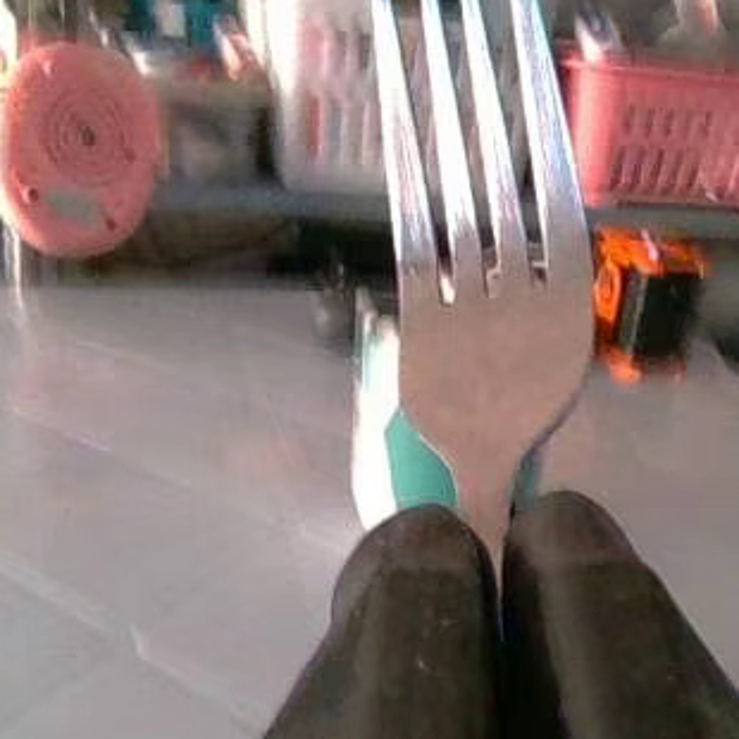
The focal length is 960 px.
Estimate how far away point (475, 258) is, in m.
0.117
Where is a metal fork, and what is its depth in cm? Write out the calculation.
Position in the image: (497, 330)
Opposite edges: (397, 260), (587, 246)
Apparent span = √((587 - 397)² + (260 - 246)²) = 191 px
Actual span ≈ 2.3 cm
Distance from the camera = focal length · actual span / apparent span = 960 · 2.3 / 191 = 11.6 cm
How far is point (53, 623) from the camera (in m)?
0.346
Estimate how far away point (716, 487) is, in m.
0.526
